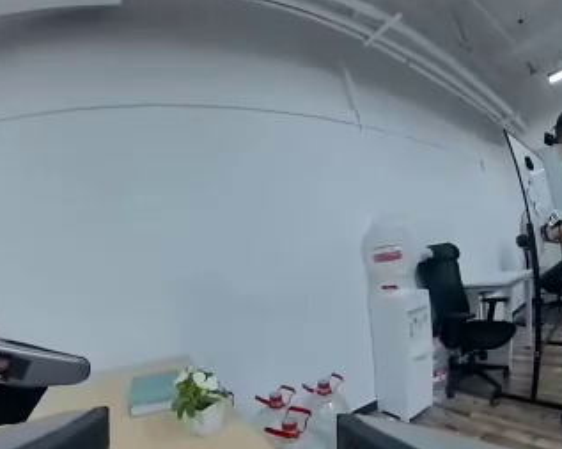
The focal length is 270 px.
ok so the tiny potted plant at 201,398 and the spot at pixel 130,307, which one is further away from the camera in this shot the spot at pixel 130,307
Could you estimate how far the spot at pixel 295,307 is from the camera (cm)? roughly 146 cm
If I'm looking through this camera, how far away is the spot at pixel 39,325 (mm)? roughly 814 mm
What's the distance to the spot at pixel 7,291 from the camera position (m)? roughly 0.78 m
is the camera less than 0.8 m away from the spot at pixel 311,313 no
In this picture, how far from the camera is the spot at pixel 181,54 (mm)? roughly 1530 mm
